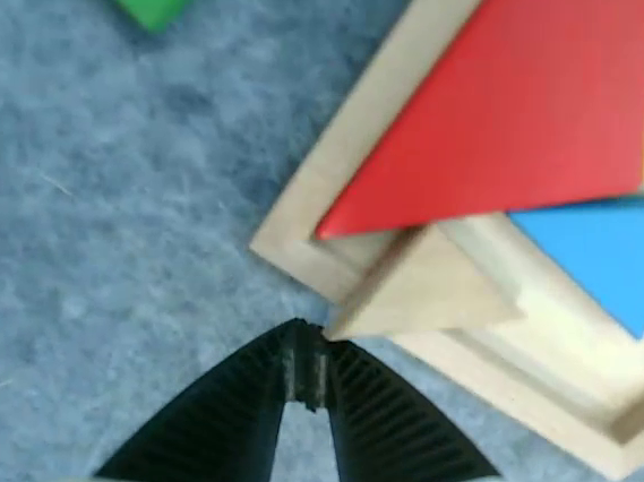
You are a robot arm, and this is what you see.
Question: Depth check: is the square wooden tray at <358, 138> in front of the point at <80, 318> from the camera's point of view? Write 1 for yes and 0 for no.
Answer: 1

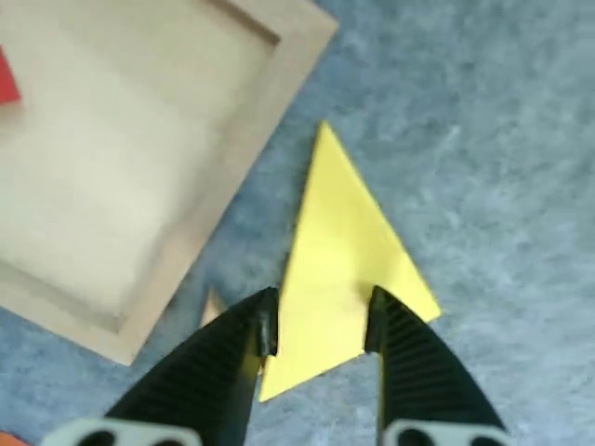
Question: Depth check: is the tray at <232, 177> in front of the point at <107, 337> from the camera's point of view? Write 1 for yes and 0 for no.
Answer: 1

